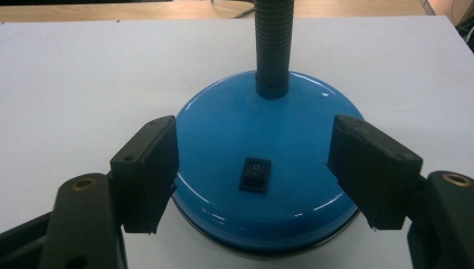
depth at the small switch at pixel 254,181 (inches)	5.4
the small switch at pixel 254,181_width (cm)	1.4
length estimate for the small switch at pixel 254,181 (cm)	2.0
